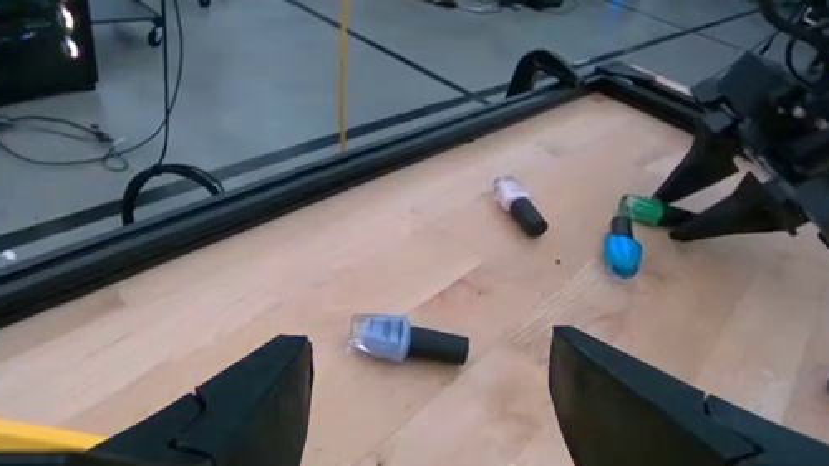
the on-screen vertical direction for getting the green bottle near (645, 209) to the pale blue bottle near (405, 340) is down
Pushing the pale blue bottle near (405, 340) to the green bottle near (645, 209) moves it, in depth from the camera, farther
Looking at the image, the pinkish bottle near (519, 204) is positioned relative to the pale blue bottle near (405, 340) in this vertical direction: up.
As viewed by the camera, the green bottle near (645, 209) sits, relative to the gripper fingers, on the right.
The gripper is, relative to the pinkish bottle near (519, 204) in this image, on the left.
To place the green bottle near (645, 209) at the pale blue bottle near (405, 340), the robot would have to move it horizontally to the left in the image.
